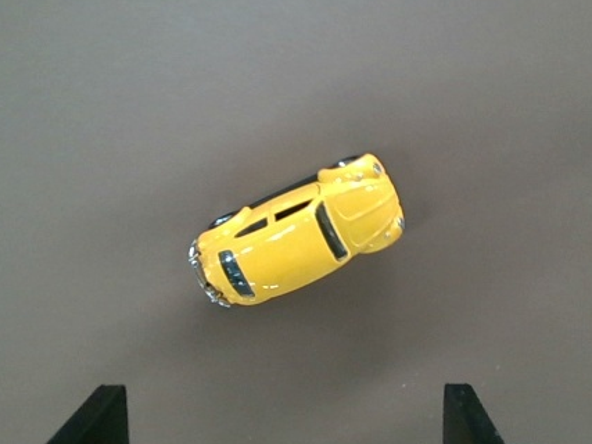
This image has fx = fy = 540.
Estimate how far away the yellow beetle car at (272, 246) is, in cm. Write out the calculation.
Real size ≈ 11.1 cm
Opposite edges: (198, 281), (394, 189)
Size in pixels = √((394 − 198)² + (281 − 189)²) = 217 px
Depth = focal length × real size ÷ size in pixels = 540 × 11.1 ÷ 217 = 27.6 cm
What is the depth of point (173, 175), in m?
0.275
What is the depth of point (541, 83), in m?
0.275
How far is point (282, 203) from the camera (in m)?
0.263
